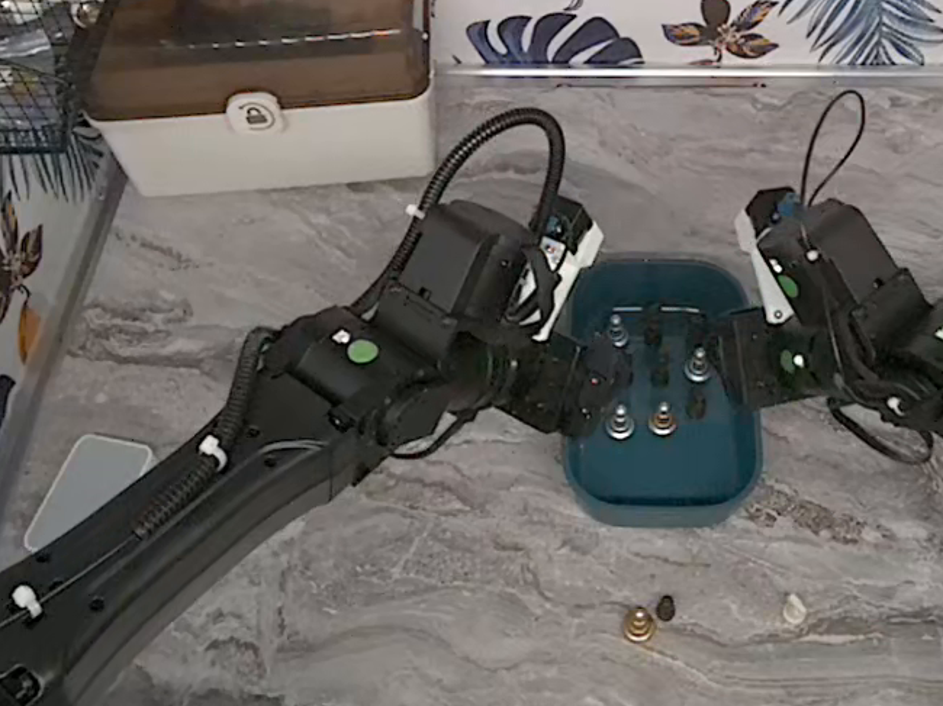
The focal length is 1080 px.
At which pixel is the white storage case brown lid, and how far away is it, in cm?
(251, 54), 104.1 cm
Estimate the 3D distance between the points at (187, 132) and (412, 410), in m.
0.594
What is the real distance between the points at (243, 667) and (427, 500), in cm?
18.8
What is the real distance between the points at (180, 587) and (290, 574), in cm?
35.2
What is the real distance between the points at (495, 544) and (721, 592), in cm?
19.0
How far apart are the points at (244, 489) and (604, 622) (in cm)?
45.1
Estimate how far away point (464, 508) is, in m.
0.918
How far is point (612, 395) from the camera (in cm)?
71.2
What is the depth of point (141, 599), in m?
0.457
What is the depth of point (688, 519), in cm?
92.0
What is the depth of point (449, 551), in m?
0.896
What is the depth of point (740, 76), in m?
1.280
